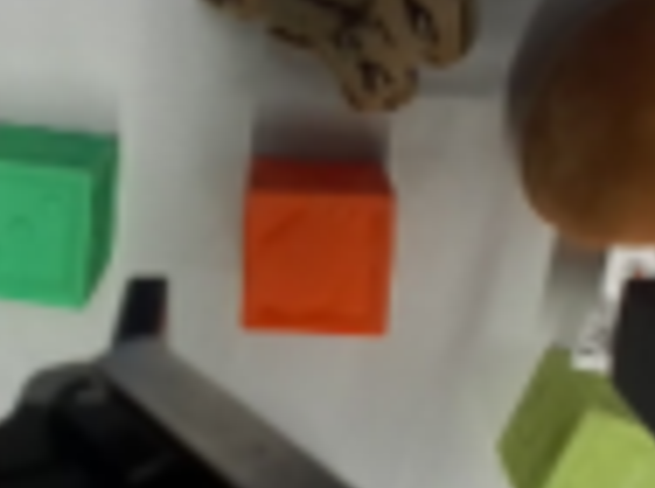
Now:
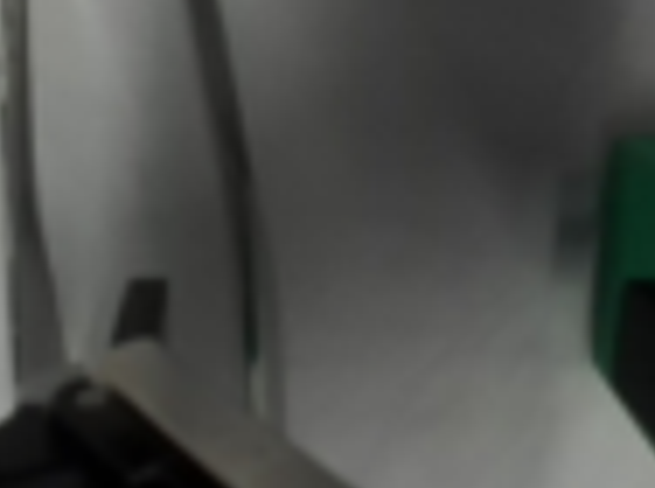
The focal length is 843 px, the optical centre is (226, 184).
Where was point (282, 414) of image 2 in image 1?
out of view
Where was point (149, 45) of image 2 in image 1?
out of view
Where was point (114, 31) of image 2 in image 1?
out of view
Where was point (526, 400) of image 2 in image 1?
out of view
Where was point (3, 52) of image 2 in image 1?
out of view
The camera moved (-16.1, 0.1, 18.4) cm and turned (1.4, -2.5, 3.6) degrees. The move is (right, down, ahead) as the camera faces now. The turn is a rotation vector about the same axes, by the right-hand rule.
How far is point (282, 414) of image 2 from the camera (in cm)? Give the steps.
Same point in image 1: out of view, so can't triangulate
Estimated depth ≈ 20.0 cm
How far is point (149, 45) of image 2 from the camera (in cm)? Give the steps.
Same point in image 1: out of view, so can't triangulate
Estimated depth ≈ 18.1 cm
